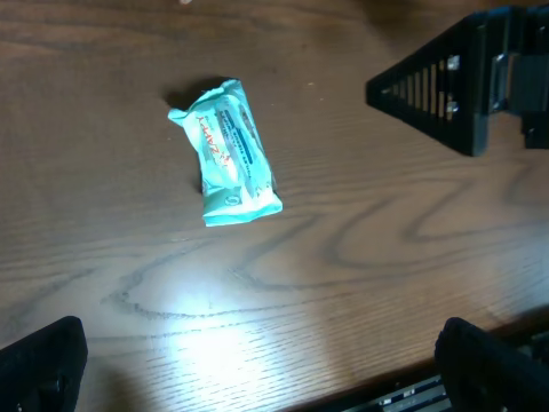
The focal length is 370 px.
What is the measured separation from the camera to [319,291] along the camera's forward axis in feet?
1.280

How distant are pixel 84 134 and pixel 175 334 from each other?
0.200m

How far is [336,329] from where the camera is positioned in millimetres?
401

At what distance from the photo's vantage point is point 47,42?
0.957 ft

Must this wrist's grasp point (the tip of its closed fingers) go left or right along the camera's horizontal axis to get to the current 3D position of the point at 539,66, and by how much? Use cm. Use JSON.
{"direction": "right", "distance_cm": 12.7}

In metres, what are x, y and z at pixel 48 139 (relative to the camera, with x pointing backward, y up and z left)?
(-0.299, 0.056, 0.188)

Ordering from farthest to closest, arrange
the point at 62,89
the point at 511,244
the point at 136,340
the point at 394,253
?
the point at 511,244
the point at 394,253
the point at 136,340
the point at 62,89

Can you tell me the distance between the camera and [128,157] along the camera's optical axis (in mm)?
320

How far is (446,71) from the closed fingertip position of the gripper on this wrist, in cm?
16.9

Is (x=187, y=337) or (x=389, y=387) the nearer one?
(x=187, y=337)

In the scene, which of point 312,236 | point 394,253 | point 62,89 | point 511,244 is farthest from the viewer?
point 511,244

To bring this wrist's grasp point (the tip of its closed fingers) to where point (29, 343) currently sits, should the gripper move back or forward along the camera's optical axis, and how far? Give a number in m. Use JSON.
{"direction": "back", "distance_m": 0.019}

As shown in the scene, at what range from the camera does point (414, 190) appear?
0.411m

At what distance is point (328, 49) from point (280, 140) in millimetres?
101

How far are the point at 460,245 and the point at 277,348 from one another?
24.2cm

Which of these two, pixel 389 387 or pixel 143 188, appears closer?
pixel 143 188

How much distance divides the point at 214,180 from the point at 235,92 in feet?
0.259

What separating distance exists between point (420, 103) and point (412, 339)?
0.316 m

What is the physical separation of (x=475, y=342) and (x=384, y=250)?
33.6cm

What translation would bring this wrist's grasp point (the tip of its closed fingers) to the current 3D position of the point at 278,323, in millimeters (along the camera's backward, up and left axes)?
(-285, -86, -9)

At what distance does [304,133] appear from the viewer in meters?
0.366

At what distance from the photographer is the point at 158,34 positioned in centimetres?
31.6

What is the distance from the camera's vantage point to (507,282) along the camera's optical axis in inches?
18.37

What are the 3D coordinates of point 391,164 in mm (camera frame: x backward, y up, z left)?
(-399, 44, -124)

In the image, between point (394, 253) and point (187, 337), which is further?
point (394, 253)

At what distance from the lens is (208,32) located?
0.329 m

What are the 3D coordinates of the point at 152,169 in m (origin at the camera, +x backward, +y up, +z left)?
(-0.327, 0.032, 0.109)
